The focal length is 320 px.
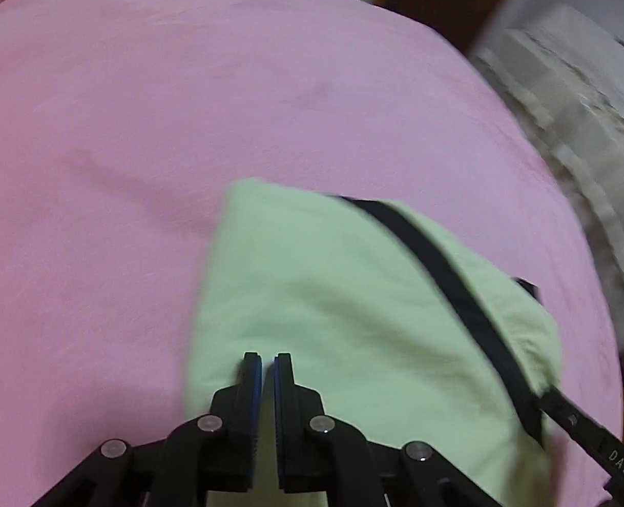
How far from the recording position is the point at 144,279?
0.114 m

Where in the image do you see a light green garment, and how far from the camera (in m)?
[345,311], 0.135 m

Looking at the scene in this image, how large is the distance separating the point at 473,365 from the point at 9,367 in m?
0.214

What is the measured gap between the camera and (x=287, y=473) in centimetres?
6.0

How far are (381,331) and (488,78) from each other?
67.48 inches

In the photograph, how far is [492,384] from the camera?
0.143 metres

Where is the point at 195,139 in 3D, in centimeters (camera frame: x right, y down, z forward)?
(-6.6, -6.8, 16.7)

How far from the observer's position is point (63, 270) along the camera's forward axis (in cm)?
10.1

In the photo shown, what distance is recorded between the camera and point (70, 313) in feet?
0.311

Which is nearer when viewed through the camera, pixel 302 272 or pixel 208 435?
pixel 208 435

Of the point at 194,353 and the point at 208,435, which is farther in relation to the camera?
the point at 194,353

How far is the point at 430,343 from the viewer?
0.141 meters

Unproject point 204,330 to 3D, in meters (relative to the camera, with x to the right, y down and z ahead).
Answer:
(-0.041, 0.029, 0.115)

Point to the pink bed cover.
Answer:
(48, 183)

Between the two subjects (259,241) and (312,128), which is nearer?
(259,241)

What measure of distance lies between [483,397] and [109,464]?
169 millimetres

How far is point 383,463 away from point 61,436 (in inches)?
4.26

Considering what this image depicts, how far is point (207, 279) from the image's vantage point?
126 millimetres

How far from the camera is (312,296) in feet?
0.438
